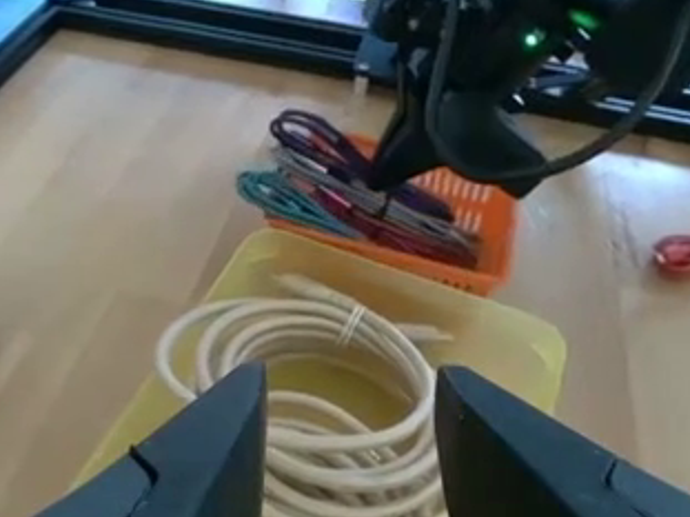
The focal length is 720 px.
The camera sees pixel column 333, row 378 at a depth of 41.9 centimeters.
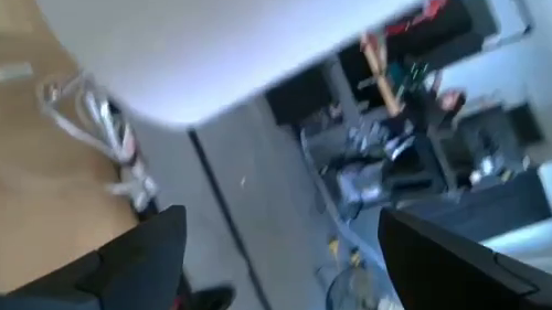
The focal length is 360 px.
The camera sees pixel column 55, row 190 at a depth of 32.2 centimeters.
